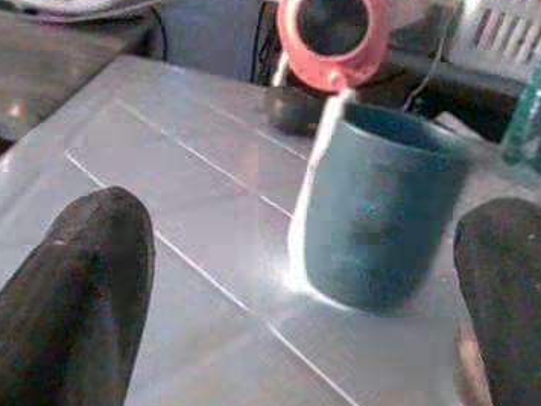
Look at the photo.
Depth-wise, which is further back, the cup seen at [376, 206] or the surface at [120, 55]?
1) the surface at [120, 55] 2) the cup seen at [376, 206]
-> 1
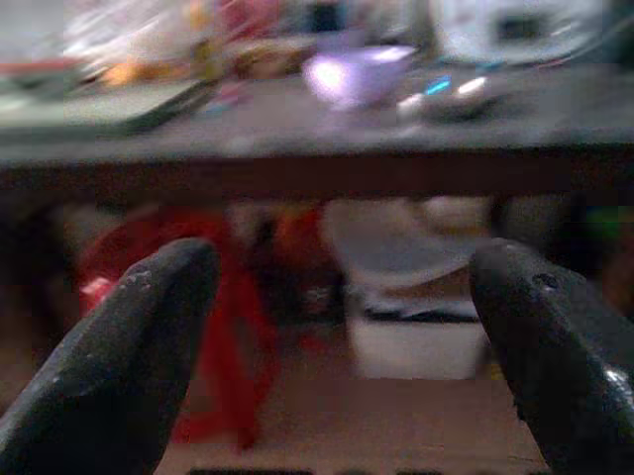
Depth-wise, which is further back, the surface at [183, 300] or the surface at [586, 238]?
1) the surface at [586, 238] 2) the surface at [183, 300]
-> 1
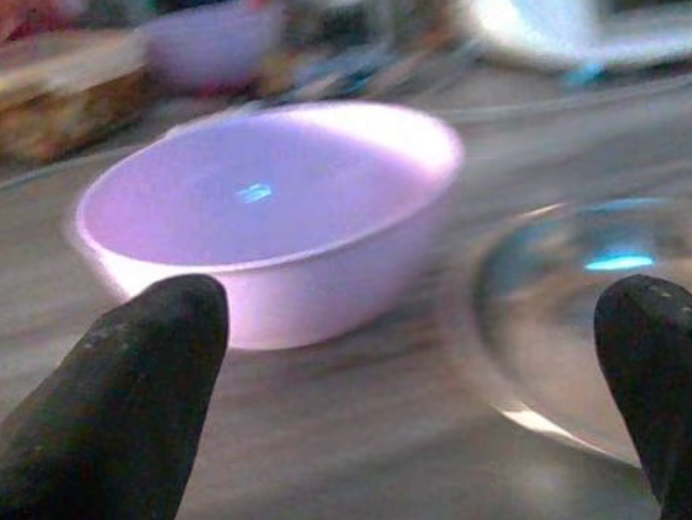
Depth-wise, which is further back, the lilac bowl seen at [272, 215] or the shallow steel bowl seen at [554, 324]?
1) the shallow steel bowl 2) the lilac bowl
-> 2
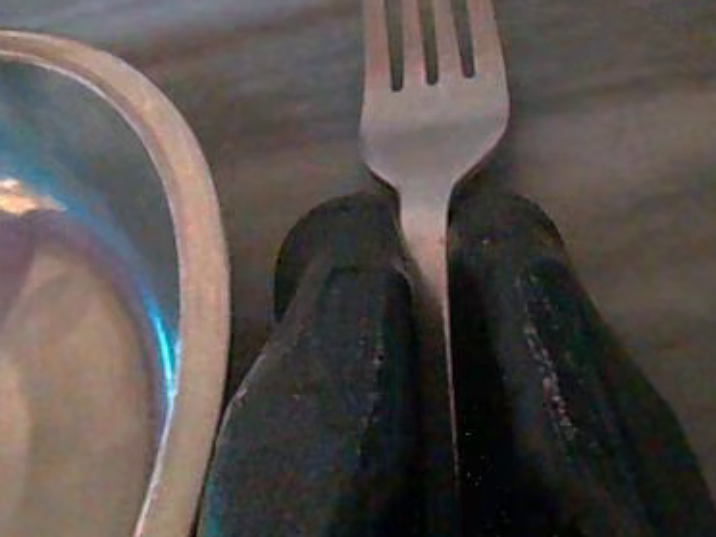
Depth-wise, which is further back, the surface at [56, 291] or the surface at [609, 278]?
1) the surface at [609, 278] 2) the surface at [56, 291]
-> 2
